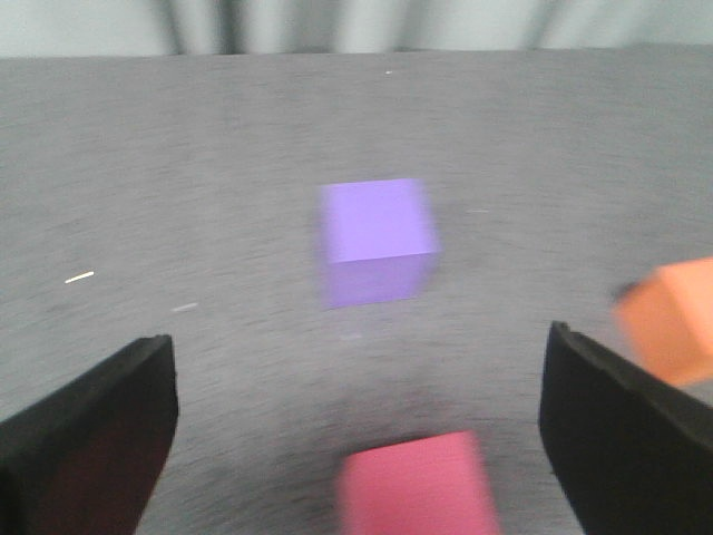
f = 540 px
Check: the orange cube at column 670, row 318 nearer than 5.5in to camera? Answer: nope
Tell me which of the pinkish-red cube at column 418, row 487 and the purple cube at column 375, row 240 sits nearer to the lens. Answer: the pinkish-red cube
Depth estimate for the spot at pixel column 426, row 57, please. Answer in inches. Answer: 21in
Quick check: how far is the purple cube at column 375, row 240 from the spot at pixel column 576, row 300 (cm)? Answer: 17cm
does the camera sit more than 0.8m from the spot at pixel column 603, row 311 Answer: nope
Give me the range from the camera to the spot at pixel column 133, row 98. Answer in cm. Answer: 46cm
